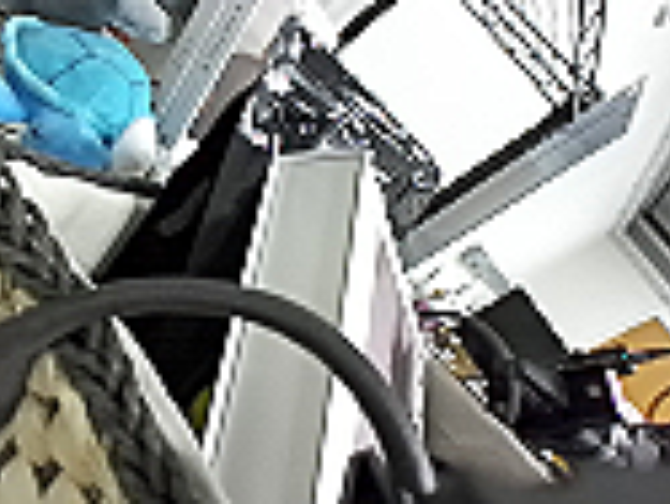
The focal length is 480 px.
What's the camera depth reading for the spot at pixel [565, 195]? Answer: The camera is separated from the spot at pixel [565, 195] by 2.26m.
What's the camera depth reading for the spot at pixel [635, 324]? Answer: The camera is separated from the spot at pixel [635, 324] by 3.34m.
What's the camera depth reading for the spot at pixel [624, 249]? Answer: The camera is separated from the spot at pixel [624, 249] by 3.51m.
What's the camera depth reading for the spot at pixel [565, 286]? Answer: The camera is separated from the spot at pixel [565, 286] by 3.48m.
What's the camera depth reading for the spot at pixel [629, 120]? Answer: The camera is separated from the spot at pixel [629, 120] by 1.76m.
